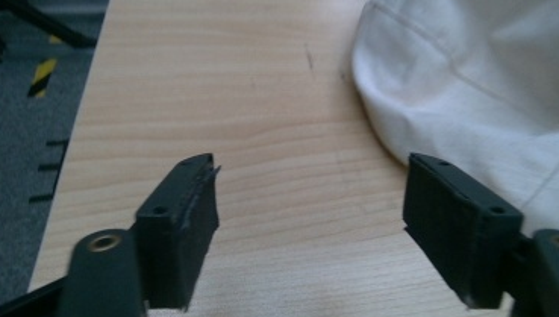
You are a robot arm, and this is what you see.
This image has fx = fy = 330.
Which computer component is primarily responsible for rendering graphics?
The graphics processing unit (GPU).

For the surface at 24,56 and the surface at 285,41, how much farther from the camera is the first? In cm, please. Use a full sentence.
Depth-wise, the surface at 24,56 exceeds the surface at 285,41 by 68.1 cm.

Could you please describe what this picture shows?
The picture shows the two dark jaws of a gripper above a light wooden surface, with a piece of white fabric lying at the upper right.

Kindly provide the distance between the surface at 43,141 and the point at 500,73. In cm, please. Use a full sentence.
In the real scene, the surface at 43,141 and the point at 500,73 are separated by 89.3 cm, point to point.

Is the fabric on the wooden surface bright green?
No, the fabric is white.

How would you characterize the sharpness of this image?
Somewhat soft and slightly blurry.

